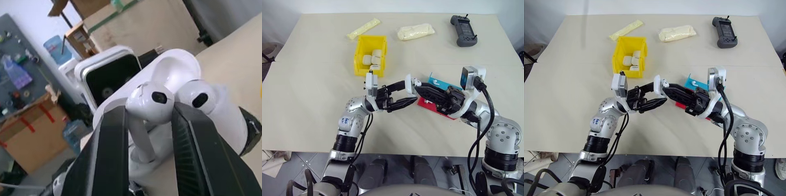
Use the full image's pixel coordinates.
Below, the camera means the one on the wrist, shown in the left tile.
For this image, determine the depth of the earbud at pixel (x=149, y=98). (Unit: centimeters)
9.6 centimeters

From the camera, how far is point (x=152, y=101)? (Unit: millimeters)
95 millimeters

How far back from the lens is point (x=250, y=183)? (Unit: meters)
0.063 meters

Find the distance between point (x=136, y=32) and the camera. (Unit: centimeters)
97.2 centimeters

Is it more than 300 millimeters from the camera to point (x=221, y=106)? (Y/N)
N

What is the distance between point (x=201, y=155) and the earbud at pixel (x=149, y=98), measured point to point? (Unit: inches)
1.4 inches

